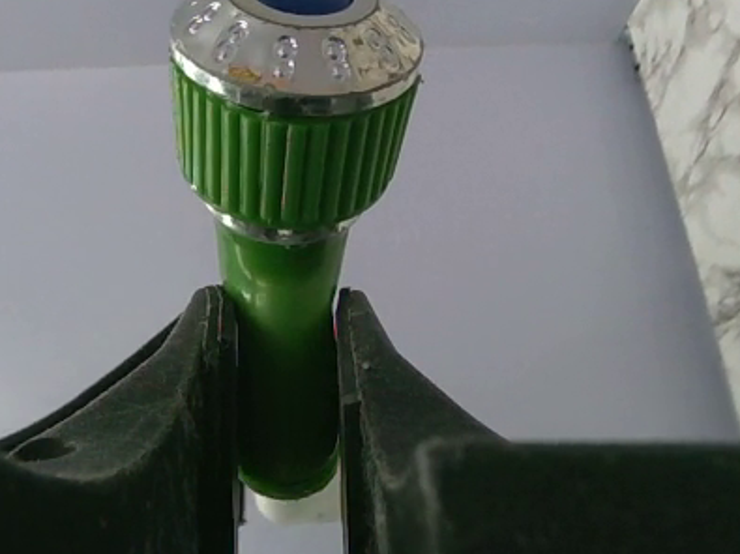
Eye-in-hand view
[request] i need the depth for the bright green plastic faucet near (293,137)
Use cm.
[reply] Around 9.8 cm.
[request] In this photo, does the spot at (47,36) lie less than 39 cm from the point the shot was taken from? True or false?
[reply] False
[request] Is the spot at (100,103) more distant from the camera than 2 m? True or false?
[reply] False
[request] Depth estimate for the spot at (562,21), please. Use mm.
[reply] Its depth is about 857 mm.
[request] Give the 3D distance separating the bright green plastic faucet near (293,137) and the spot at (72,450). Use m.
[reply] Around 0.048 m.
